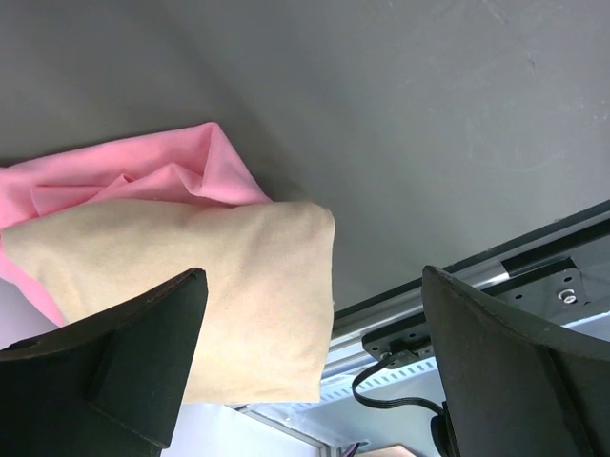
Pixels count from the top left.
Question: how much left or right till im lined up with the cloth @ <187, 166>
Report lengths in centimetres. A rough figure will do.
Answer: My estimate is 7 cm to the left.

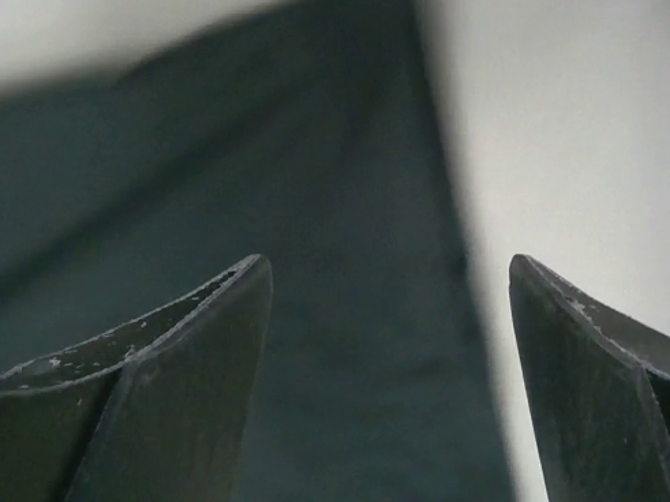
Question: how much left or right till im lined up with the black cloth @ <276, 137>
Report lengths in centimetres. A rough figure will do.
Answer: My estimate is 5 cm to the left.

